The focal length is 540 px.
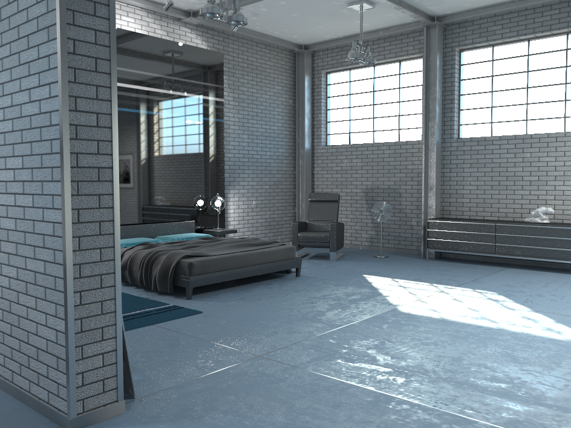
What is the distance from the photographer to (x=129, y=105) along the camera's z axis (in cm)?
790

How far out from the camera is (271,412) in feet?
9.91

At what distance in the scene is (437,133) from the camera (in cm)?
884

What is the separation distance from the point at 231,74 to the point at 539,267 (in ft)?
19.7

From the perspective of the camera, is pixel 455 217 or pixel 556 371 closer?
pixel 556 371

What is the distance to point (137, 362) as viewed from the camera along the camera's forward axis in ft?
12.7

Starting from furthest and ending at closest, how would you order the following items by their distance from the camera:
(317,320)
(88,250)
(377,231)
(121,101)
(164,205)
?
1. (377,231)
2. (164,205)
3. (121,101)
4. (317,320)
5. (88,250)

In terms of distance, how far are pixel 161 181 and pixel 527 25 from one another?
6078 millimetres

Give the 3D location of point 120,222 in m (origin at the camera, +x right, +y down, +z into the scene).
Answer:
(-2.40, 0.13, 7.86)

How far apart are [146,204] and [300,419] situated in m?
5.83

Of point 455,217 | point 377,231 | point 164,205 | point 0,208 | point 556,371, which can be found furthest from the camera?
point 377,231

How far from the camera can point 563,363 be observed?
381 cm

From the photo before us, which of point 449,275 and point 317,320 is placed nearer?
point 317,320

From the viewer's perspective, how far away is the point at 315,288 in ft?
21.4

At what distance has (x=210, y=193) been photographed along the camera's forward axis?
9.11 metres

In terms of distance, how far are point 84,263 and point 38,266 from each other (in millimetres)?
343

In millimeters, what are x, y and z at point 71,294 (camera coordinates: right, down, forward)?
(-1100, 415, 2775)

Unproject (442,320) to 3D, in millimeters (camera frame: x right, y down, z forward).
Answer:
(1469, 993, 5000)

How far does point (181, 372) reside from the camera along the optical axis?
3.66 metres

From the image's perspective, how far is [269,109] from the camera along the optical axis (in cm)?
1033

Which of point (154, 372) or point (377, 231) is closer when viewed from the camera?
point (154, 372)

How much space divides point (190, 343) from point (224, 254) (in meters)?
2.19

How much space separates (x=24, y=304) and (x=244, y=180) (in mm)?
6915
